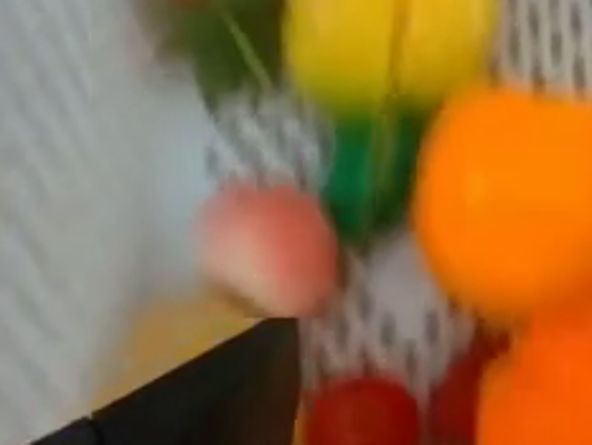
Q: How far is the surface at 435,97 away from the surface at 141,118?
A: Roughly 3 inches.
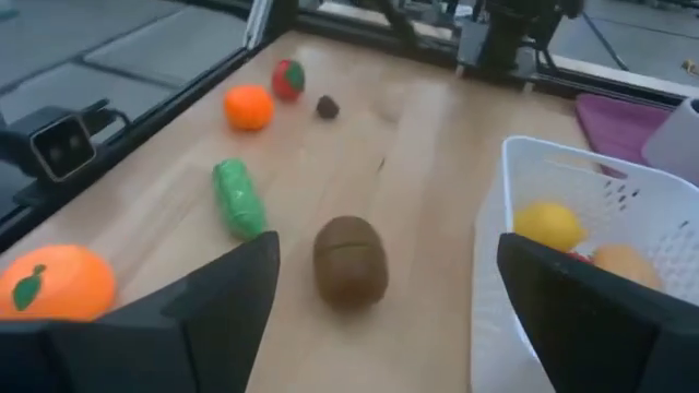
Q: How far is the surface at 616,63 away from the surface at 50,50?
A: Roughly 155 inches.
